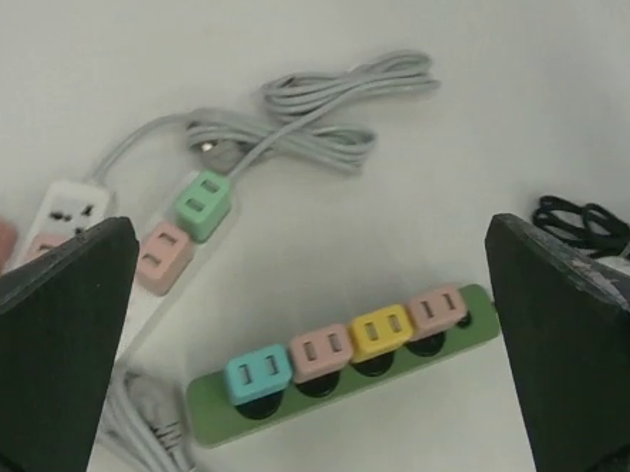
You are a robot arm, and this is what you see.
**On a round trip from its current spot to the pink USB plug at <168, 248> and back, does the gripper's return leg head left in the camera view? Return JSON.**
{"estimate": "no"}

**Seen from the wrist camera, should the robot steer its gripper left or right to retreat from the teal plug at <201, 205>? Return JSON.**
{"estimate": "right"}

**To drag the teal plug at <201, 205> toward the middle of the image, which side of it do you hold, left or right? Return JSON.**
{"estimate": "right"}

